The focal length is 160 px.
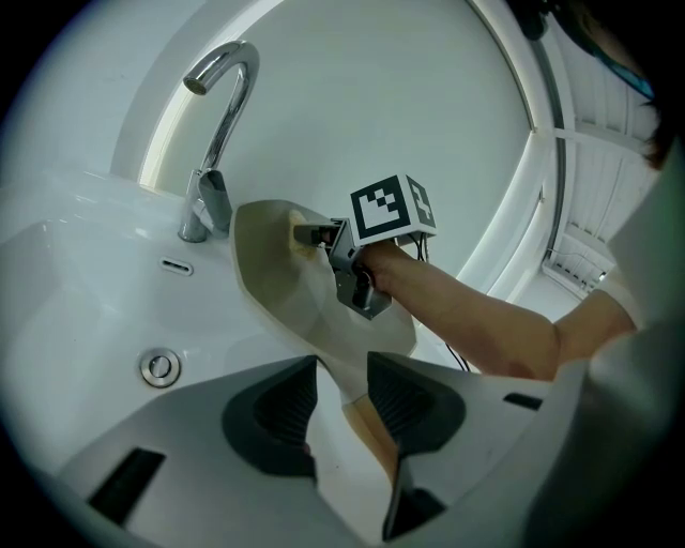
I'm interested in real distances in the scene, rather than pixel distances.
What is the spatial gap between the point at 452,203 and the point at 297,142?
0.69m

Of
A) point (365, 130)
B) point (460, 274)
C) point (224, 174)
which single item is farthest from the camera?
point (460, 274)

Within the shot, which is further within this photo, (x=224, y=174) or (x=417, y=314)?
(x=224, y=174)

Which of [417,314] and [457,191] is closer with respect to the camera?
[417,314]

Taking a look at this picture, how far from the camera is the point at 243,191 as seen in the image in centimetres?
35.6

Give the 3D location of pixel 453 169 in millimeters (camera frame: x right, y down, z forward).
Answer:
(471, -443, 533)

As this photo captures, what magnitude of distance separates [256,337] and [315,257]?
7.00 inches

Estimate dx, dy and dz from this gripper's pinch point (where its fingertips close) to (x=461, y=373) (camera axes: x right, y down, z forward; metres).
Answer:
(0.044, -0.010, -0.056)

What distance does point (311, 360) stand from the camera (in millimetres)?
93

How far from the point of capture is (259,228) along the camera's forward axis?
20.9 cm

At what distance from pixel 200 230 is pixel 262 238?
0.367 feet

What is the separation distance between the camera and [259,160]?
1.092ft

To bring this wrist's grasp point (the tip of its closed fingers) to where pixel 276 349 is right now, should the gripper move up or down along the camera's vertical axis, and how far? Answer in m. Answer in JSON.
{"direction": "down", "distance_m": 0.081}

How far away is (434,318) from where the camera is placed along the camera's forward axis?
5.93 inches

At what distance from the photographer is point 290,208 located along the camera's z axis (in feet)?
0.88

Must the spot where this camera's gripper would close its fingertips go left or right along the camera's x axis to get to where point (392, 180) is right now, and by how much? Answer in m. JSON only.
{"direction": "right", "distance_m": 0.040}

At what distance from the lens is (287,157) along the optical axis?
0.35 m

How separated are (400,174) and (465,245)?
3.217 feet

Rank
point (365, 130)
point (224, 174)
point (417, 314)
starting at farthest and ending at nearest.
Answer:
point (365, 130), point (224, 174), point (417, 314)

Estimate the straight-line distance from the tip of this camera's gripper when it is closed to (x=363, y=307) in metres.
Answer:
0.09

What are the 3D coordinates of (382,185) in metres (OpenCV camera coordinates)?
(0.039, -0.085, 0.142)

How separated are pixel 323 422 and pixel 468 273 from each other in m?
1.19

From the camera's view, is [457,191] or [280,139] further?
[457,191]

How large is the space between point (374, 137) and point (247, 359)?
2.049 ft

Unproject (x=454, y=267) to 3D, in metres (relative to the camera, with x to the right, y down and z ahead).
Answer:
(0.699, -0.044, 0.886)

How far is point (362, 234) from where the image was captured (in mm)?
156

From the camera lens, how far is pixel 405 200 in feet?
0.43
